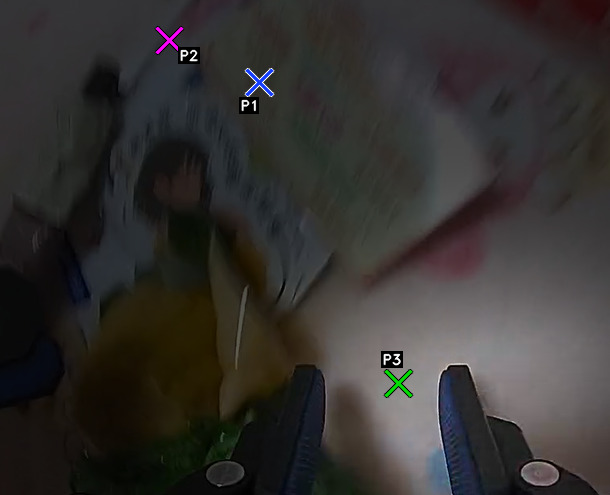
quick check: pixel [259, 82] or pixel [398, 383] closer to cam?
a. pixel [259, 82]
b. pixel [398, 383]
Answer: b
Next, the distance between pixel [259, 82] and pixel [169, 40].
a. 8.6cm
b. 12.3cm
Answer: a
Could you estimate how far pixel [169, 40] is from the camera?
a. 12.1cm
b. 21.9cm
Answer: b
